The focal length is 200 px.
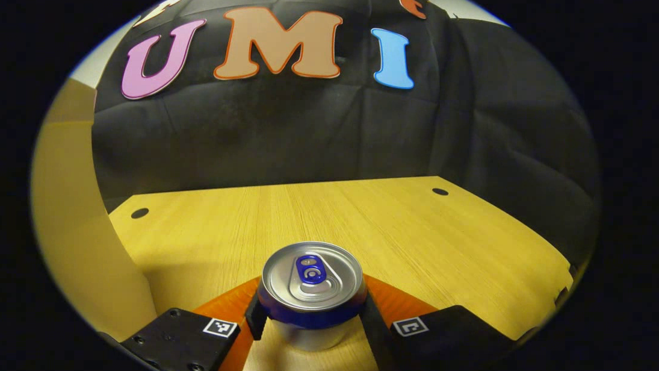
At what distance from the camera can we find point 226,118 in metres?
0.406

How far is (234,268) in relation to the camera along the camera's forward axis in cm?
22.7

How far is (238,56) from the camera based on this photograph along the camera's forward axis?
0.328 metres

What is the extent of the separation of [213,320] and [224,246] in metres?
0.244

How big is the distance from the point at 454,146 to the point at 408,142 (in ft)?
0.609

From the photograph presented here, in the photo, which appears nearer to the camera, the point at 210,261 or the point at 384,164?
the point at 210,261

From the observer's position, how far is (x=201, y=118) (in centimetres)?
38.0

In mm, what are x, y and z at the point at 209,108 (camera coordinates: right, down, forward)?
(-297, -227, 376)

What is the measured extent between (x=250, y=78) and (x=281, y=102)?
0.112m

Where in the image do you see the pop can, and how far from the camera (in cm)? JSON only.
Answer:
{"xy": [312, 297], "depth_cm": 8.8}

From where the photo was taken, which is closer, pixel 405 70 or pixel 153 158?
pixel 153 158

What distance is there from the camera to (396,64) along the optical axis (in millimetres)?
441

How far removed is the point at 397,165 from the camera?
0.605 meters

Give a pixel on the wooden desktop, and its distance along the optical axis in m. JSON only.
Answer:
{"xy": [411, 240], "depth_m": 0.319}

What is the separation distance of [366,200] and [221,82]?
19.66 inches

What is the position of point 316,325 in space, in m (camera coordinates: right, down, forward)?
(-0.005, 0.088, 0.079)

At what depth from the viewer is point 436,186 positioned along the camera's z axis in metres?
0.588

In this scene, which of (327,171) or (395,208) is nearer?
(395,208)

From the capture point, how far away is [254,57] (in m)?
0.346
